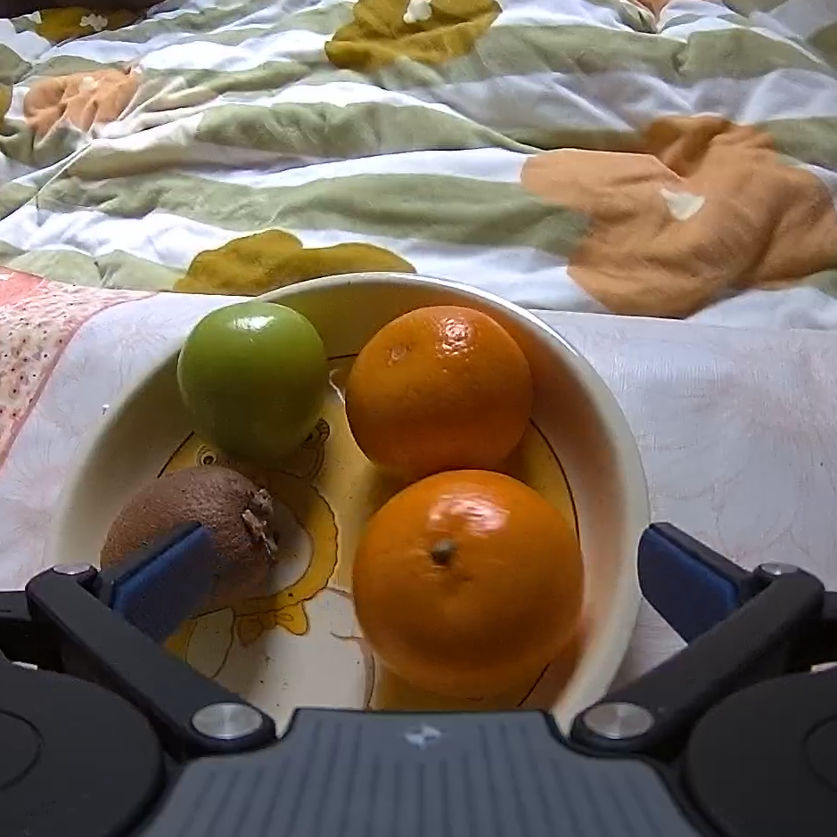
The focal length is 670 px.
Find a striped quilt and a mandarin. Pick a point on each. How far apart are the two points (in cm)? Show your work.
Striped quilt: at (744, 130), depth ≈ 55.6 cm
Mandarin: at (466, 580), depth ≈ 14.9 cm
Difference in the image plane ≈ 41.2 cm
Depth difference = 55.6 - 14.9 = 40.7 cm
Distance = √(difference in the image plane² + depth difference²) = √(41.2² + 40.7²) = 57.9 cm
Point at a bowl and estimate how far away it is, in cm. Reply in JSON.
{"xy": [288, 649], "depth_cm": 19.7}
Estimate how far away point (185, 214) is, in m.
0.72
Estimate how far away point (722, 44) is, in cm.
59.3
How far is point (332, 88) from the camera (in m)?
0.76
